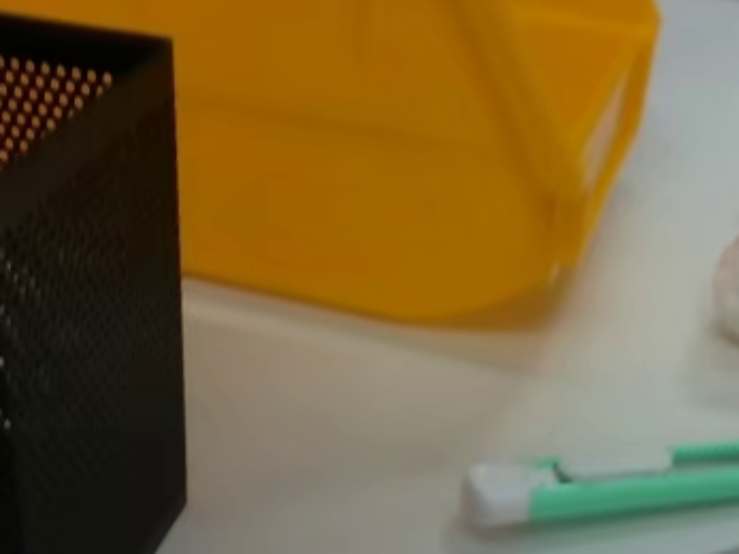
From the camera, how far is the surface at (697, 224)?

18.1 in

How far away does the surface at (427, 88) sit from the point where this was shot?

13.2 in

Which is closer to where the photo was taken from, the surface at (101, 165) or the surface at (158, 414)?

the surface at (101, 165)

